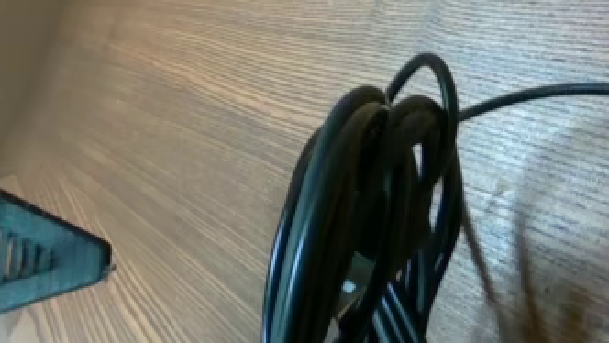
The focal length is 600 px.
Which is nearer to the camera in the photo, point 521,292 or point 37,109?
point 521,292

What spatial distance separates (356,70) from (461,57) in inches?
2.27

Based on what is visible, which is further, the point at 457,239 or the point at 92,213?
the point at 92,213

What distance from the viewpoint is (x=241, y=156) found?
326mm

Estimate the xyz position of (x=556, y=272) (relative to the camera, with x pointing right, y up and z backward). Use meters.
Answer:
(0.075, -0.030, -0.178)

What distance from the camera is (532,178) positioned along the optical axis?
0.634 feet

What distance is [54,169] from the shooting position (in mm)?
570

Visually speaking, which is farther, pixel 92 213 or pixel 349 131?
pixel 92 213

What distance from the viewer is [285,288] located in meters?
0.09

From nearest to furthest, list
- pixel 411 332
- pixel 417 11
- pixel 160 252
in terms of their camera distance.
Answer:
1. pixel 411 332
2. pixel 417 11
3. pixel 160 252

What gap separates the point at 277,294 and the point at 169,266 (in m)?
0.27

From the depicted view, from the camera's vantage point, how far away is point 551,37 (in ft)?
0.67

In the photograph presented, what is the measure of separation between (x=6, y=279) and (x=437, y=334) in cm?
14.6

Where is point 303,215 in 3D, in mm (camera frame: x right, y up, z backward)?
(0, -7, -91)

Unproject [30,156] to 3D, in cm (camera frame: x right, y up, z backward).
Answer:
(-30.6, 1.6, -65.4)

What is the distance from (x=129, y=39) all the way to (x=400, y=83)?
1.157ft

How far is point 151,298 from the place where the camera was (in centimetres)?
35.4

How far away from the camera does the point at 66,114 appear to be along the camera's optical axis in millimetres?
595

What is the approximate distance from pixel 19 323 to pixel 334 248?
0.51 meters

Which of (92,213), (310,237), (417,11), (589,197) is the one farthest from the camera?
(92,213)

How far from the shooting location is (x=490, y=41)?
0.732 ft

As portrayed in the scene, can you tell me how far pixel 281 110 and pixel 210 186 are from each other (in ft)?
0.22

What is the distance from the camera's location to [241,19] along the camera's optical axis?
37.7 cm
